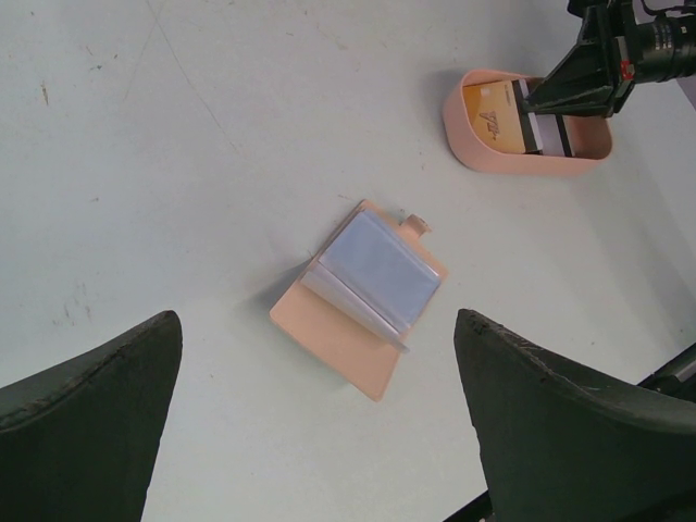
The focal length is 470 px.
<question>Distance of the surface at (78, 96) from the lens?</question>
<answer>364 mm</answer>
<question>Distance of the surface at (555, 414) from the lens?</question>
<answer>87 mm</answer>
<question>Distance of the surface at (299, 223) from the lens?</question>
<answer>402 mm</answer>
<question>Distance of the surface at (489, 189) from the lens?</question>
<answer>492 mm</answer>
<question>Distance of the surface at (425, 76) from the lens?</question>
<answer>509 mm</answer>
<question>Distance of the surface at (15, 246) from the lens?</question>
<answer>316 mm</answer>
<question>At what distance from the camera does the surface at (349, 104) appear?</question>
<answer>460 mm</answer>
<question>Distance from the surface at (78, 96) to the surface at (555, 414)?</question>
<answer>410 mm</answer>
